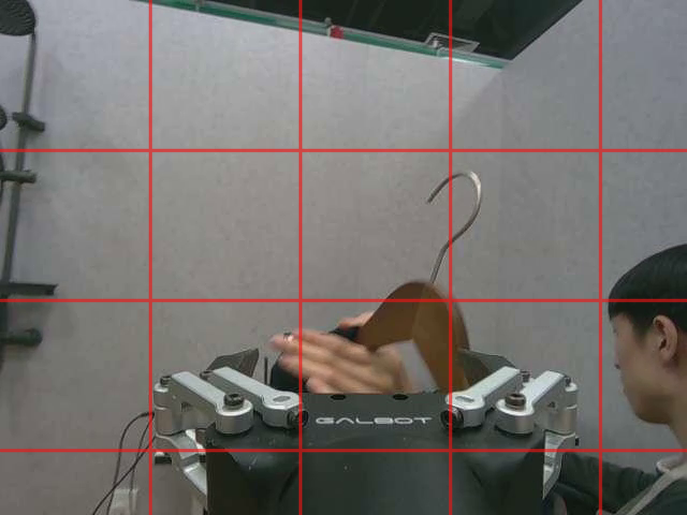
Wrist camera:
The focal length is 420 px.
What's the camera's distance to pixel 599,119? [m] The distance from the camera to pixel 599,119 is 1.32 m.
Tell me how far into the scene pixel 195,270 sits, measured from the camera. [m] Seen from the camera, pixel 195,270 lies at a depth of 1.52 m.
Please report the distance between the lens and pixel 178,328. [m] Looking through the camera, pixel 178,328 is about 1.49 m away.
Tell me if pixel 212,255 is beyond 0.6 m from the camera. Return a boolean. true
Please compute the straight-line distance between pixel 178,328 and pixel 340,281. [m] The vector from pixel 178,328 to pixel 340,281 has a length of 0.62 m.
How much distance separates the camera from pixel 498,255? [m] Looking through the camera, pixel 498,255 is about 1.79 m away.
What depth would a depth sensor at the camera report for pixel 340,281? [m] The camera sees pixel 340,281 at a depth of 1.63 m.
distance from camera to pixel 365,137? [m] The depth of pixel 365,137 is 1.70 m.
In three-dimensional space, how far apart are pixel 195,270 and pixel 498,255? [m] The vector from pixel 195,270 to pixel 498,255 has a length of 1.23 m.
